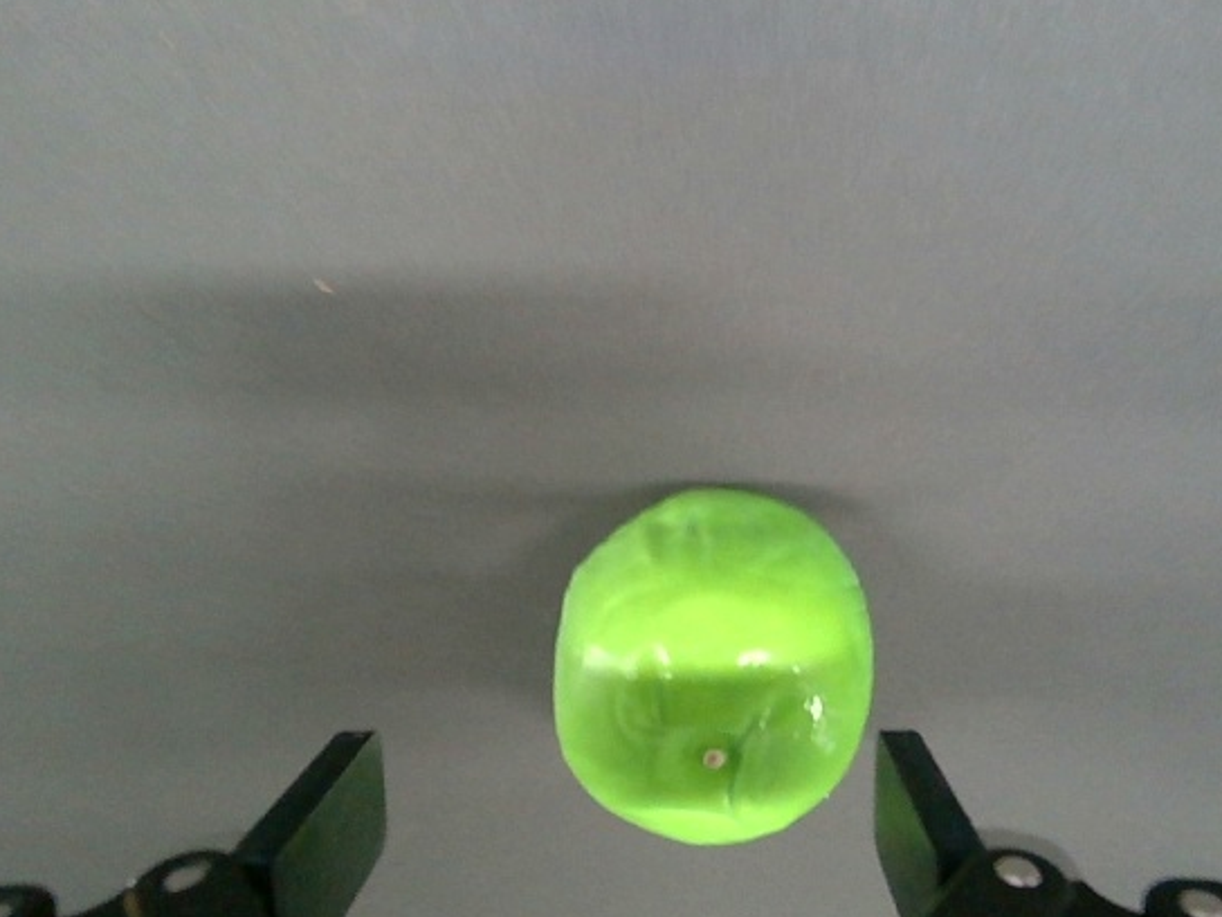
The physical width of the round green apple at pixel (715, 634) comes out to 6.9 cm.
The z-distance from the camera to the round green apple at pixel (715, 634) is 17.7 cm.
